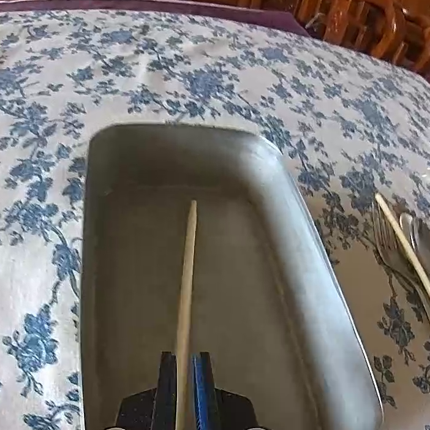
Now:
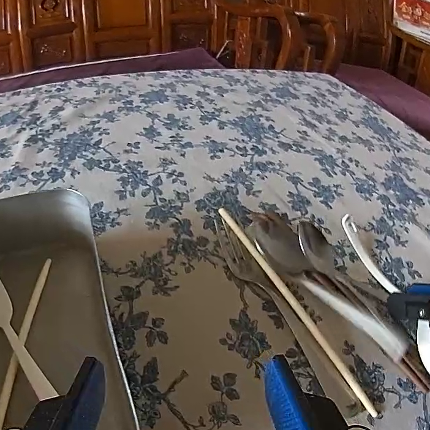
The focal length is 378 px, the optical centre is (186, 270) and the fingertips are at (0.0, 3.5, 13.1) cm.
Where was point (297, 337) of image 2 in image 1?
out of view
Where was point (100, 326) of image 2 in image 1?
[276, 286]
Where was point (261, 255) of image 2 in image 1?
[413, 249]
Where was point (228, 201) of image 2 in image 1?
[367, 184]
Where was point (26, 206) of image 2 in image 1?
[200, 137]
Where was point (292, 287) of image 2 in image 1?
[427, 285]
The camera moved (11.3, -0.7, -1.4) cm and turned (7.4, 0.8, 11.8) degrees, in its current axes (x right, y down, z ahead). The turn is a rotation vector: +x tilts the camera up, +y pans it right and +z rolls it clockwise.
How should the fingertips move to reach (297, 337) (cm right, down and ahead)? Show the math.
Match in image 1: out of view, so can't triangulate
Depth by eye ≈ 24.5 cm
Right of the camera ≈ 7.6 cm
Down from the camera ≈ 4.5 cm
Offset = (right, down, depth) - fingertips = (7.6, 4.5, 24.5) - (0.0, 3.5, 13.1) = (7.6, 1.0, 11.4) cm
Between the fingers? no
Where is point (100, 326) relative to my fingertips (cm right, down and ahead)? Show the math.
Match in image 1: (276, 286)
Lens distortion: small
With the camera's turn undone = (276, 286) rotated by (-7.4, -0.8, -11.8) degrees = (278, 316)
Disparity in x = 278 - 100 = 178 px
Pixels from centre = 278 - 186 = 92 px
Depth = (focal length × move right - pixels from centre × move ahead) / disparity = (378 × 11.3 - 92 × (-1.4)) / 178 = (4271.4 - (-128.8)) / 178 = 4400.2 / 178 = 24.7 cm
Right of the camera = (x - centre x) × depth / focal length = (100 - 186) × 24.7 / 378 = -5.6 cm
Down from the camera = (y - centre y) × depth / focal length = (326 - 270) × 24.7 / 378 = 3.7 cm
Offset = (right, down, depth) - fingertips = (-5.6, 3.7, 24.7) - (0.0, 3.5, 13.1) = (-5.6, 0.2, 11.6) cm
Between the fingers? no
